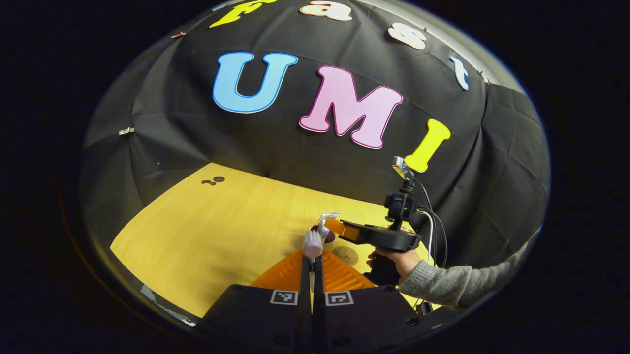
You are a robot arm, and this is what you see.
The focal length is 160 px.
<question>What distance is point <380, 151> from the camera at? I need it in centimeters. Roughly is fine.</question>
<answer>64 cm</answer>
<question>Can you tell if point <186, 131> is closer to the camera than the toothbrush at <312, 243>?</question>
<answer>No</answer>
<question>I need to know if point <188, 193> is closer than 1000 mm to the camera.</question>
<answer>Yes</answer>
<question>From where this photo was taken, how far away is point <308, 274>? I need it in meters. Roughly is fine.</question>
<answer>0.09 m</answer>
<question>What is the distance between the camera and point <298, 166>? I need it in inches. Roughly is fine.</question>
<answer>27 in</answer>
